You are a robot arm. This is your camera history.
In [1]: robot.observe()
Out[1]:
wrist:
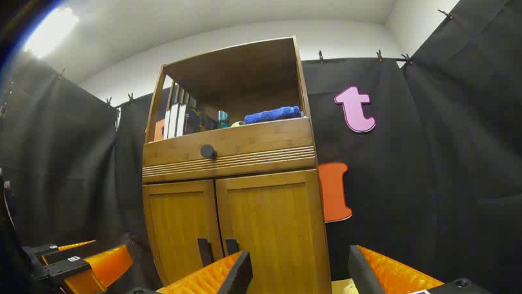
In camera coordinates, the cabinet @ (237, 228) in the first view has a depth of 52 cm.
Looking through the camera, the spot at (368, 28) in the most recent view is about 200 cm away.
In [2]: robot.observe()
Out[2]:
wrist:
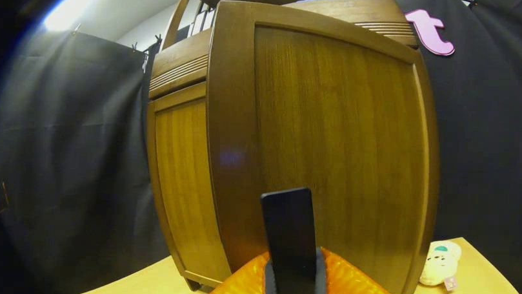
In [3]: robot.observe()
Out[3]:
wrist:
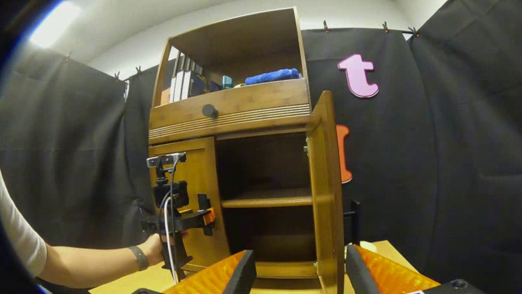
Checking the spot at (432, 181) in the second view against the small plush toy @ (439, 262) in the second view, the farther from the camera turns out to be the small plush toy @ (439, 262) in the second view.
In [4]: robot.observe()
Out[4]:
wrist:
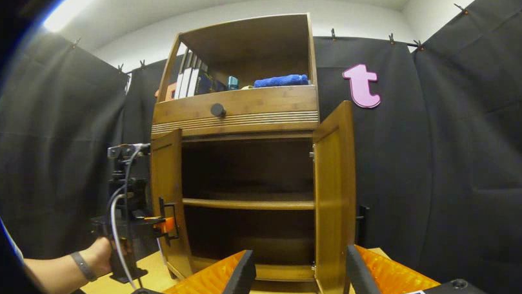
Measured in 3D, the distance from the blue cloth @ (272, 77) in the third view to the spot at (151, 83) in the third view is 117 cm.
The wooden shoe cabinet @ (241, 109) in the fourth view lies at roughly 62 cm from the camera.
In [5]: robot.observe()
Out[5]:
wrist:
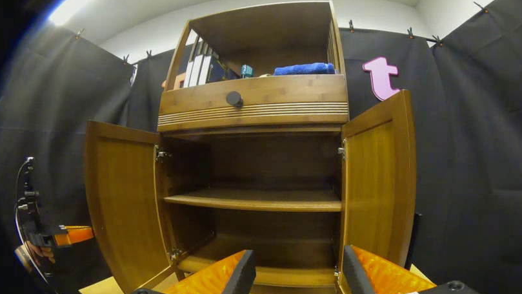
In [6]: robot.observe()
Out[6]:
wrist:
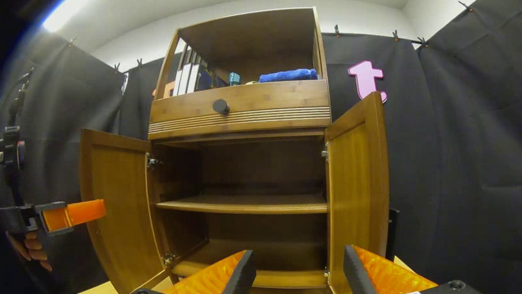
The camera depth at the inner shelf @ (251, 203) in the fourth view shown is 61 cm.
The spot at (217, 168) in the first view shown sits 58 cm from the camera.
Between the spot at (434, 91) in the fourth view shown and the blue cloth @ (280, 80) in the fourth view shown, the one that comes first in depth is the blue cloth @ (280, 80) in the fourth view shown.
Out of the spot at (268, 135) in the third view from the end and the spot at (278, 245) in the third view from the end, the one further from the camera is the spot at (278, 245) in the third view from the end.
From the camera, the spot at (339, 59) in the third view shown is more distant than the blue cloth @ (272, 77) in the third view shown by 37 cm.
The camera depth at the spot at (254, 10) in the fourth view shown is 173 cm.
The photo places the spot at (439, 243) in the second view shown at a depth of 39 cm.
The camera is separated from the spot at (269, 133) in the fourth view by 60 cm.
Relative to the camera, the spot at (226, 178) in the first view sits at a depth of 57 cm.
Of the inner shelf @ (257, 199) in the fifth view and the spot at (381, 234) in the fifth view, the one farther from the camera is the inner shelf @ (257, 199) in the fifth view.
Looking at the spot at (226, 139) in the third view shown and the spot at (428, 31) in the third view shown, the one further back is the spot at (428, 31) in the third view shown.
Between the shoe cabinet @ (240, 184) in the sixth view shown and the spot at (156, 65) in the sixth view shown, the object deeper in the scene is the spot at (156, 65) in the sixth view shown.
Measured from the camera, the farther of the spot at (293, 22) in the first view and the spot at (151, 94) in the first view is the spot at (293, 22) in the first view.
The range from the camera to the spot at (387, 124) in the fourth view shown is 92 cm.
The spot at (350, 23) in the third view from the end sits 118 cm from the camera.
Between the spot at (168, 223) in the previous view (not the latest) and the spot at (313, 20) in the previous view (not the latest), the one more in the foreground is the spot at (168, 223) in the previous view (not the latest).
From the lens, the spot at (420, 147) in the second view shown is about 21 cm away.
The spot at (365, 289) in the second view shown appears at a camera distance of 7 cm.
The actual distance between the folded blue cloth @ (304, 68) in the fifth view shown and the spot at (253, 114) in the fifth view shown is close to 22 cm.
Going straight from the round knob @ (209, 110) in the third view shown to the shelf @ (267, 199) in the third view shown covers 35 cm.
